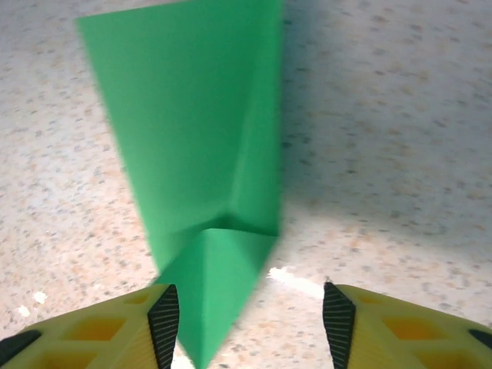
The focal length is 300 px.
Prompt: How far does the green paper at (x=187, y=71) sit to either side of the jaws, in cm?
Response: 2.8 to the left

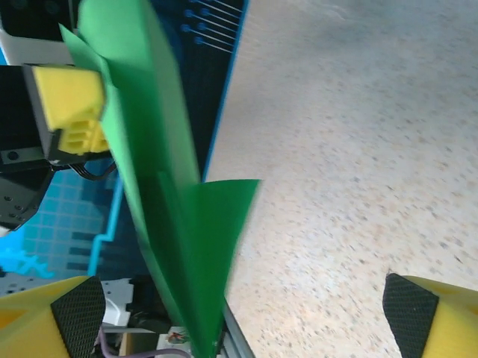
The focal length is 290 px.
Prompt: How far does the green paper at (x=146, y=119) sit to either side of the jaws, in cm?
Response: 4.6 to the left

